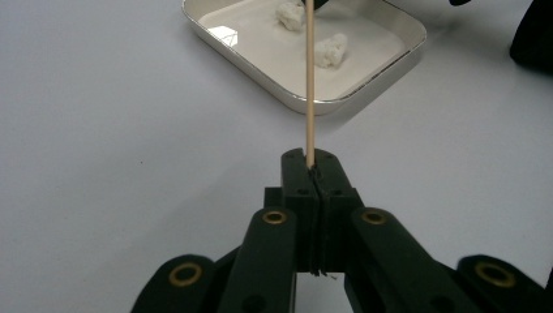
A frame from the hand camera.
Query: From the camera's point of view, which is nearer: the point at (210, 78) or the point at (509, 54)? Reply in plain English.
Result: The point at (210, 78) is nearer.
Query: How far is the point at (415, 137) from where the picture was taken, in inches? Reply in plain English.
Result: It's 7.1 in away.
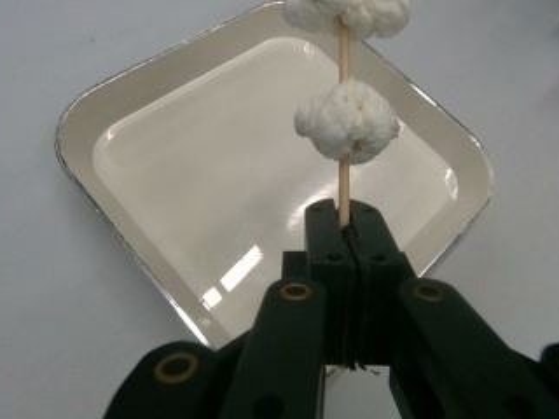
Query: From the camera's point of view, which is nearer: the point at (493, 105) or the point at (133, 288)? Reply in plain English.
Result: The point at (133, 288) is nearer.
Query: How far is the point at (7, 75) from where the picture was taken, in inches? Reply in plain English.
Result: It's 7.3 in away.
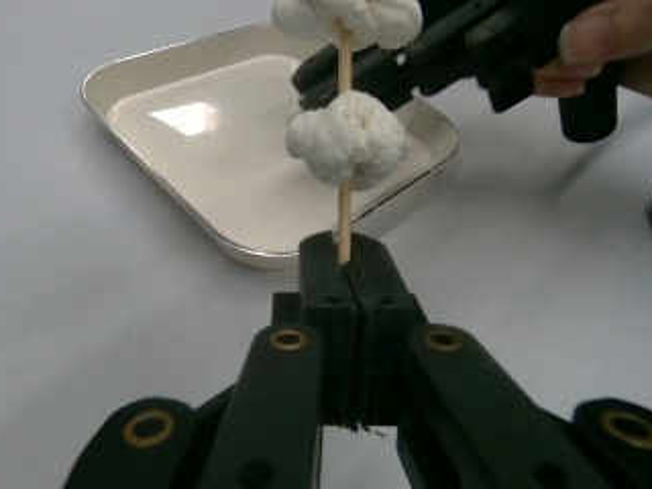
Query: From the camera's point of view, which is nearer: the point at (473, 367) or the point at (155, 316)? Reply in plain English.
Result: The point at (473, 367) is nearer.
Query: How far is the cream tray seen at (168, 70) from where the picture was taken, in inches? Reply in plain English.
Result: It's 9.3 in away.
